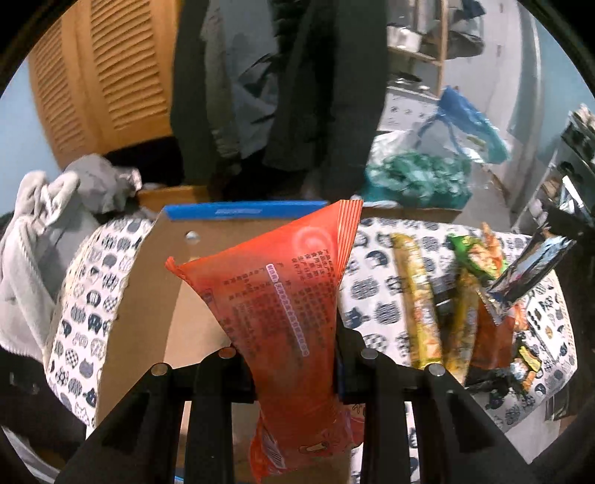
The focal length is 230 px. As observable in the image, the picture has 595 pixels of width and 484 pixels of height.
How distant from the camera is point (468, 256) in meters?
0.286

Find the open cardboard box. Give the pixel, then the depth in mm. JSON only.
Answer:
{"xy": [156, 298], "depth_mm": 256}

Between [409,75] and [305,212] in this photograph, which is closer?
[305,212]

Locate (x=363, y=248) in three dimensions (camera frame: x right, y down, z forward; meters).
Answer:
(0.109, -0.004, 0.356)

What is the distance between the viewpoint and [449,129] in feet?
1.299

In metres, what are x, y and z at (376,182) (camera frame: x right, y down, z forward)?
(0.181, -0.155, 0.477)

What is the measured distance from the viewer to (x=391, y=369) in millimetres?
66

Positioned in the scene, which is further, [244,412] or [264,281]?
[244,412]

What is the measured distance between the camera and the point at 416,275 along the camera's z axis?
11.56 inches

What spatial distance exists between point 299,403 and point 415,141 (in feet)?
2.313

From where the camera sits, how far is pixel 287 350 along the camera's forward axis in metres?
0.080

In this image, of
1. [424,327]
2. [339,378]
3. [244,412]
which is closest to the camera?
[339,378]

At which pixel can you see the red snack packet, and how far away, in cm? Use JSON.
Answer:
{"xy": [283, 309], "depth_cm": 8.4}

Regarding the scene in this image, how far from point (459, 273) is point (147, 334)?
46.5 centimetres

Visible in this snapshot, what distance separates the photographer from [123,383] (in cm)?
15.8

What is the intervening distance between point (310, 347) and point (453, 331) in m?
0.272

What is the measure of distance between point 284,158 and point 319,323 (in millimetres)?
560

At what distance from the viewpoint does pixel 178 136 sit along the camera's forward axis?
48.9cm

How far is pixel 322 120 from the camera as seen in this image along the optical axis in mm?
531
